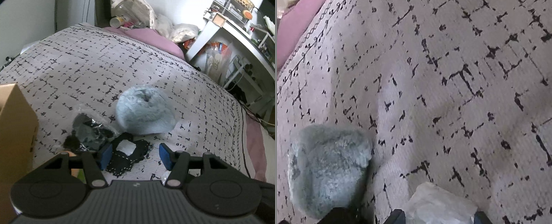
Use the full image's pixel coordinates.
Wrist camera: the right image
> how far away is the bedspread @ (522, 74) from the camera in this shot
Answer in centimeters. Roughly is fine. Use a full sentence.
The bedspread @ (522, 74) is at a depth of 16 cm.
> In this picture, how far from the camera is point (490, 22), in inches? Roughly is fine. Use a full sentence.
From the viewpoint of this photo, point (490, 22) is 7 in away.
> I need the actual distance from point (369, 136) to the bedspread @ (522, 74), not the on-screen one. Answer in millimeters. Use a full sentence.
The 3D distance between point (369, 136) and the bedspread @ (522, 74) comes to 132 mm.
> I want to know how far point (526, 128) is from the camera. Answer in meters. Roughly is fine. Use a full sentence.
Along the camera's viewing axis, point (526, 128) is 0.15 m out.
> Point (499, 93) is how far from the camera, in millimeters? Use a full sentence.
From the lens, point (499, 93) is about 165 mm away.
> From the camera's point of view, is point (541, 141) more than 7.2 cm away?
Yes
